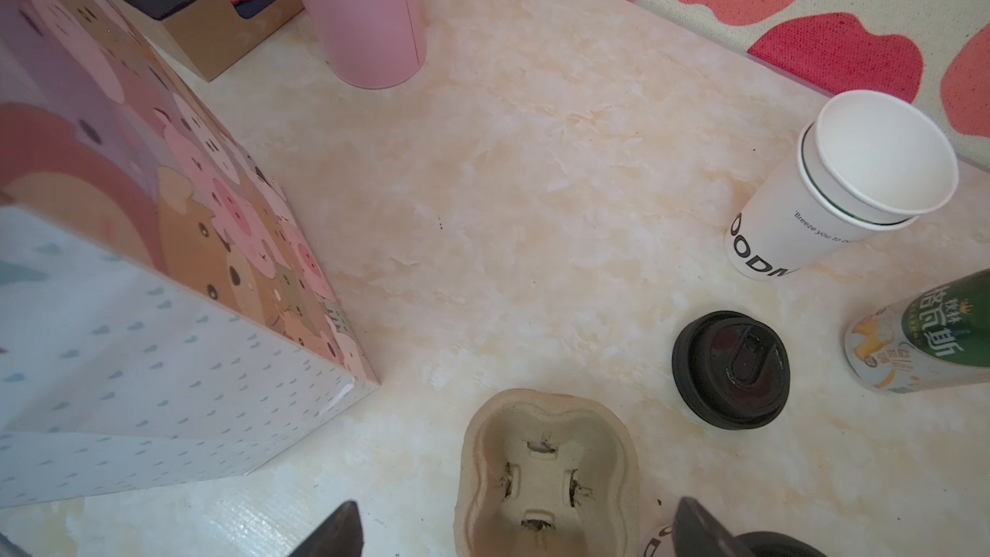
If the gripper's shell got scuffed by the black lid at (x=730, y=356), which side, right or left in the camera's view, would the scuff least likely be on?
Left
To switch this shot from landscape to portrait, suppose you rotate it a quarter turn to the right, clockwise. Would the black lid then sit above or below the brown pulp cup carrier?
Below
